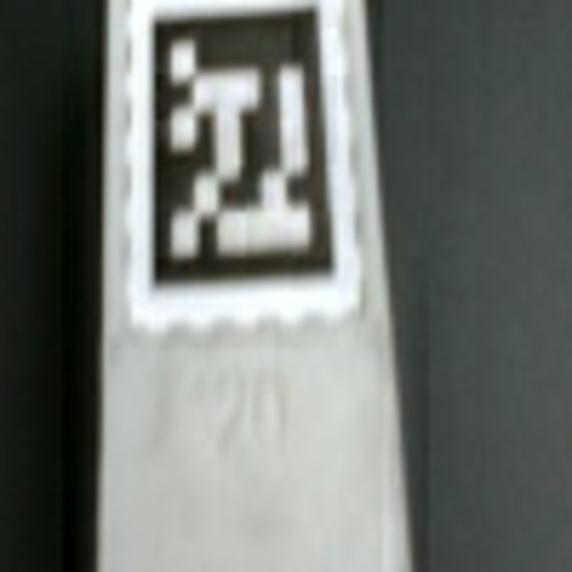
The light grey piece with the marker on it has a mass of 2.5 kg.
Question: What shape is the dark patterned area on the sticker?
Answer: The dark patterned area is a rectangle.

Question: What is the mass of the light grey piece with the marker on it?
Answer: The light grey piece has a mass of 2.5 kg.

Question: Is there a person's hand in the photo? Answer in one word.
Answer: No

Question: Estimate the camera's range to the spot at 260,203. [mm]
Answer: about 97 millimeters

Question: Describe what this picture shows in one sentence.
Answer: A blurry close-up shows a light grey piece with a black-and-white square-patterned marker stuck on it, against a dark background.

